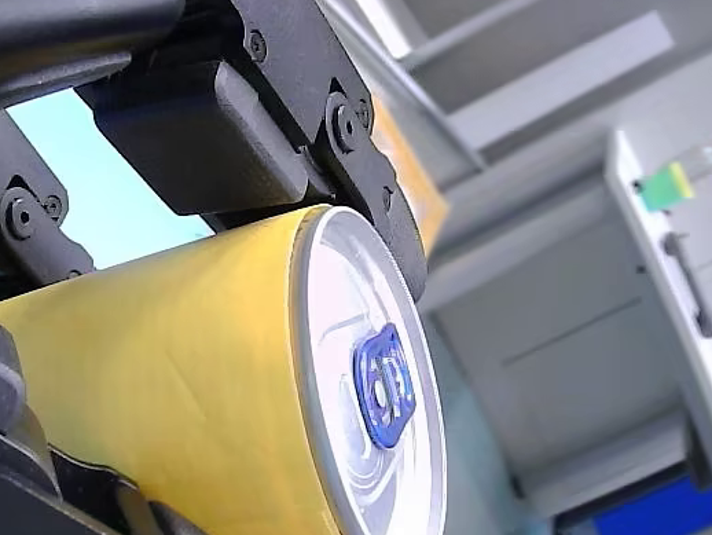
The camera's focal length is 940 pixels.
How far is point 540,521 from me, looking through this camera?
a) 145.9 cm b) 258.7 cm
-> b
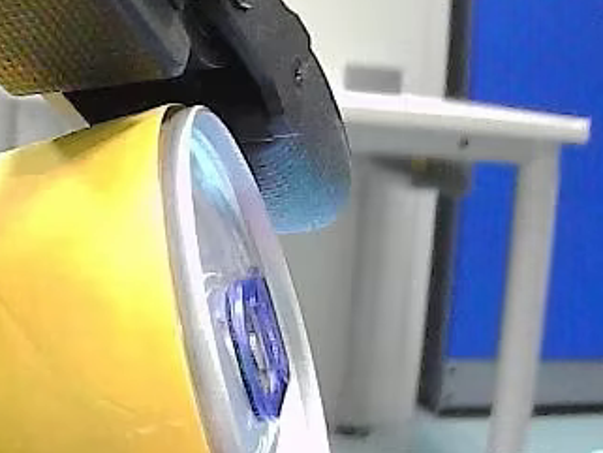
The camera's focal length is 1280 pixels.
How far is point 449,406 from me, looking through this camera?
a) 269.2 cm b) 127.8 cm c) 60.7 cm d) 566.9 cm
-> a
